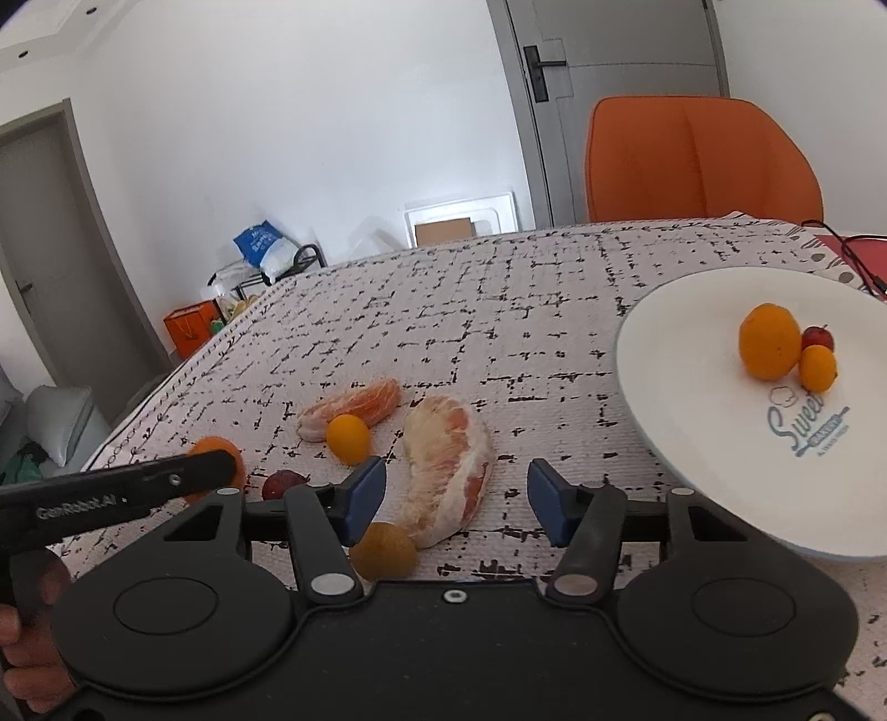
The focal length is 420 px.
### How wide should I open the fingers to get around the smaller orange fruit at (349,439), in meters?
Around 0.023 meters, I'd say.

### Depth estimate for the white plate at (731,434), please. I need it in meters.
Estimated at 0.160 meters.

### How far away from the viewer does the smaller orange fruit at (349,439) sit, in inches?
About 8.2 inches.

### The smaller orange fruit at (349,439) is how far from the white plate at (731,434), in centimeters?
It comes to 18.9 centimeters.

